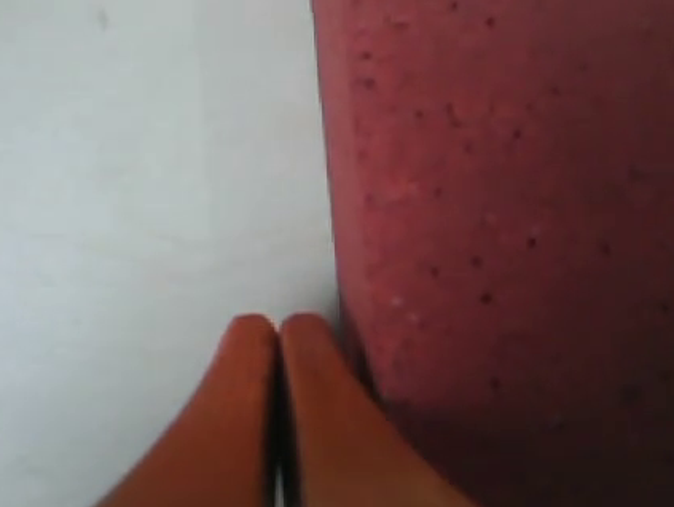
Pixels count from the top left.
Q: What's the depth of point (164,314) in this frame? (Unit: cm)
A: 14.4 centimeters.
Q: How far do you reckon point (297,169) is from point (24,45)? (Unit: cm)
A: Approximately 5.7 centimeters.
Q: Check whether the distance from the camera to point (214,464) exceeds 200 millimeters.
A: no
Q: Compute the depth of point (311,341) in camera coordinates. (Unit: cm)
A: Estimated at 10.6 centimeters.
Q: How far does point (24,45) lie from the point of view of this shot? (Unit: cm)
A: I'd estimate 14.2 centimeters.
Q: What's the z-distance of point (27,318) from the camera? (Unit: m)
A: Approximately 0.142 meters.
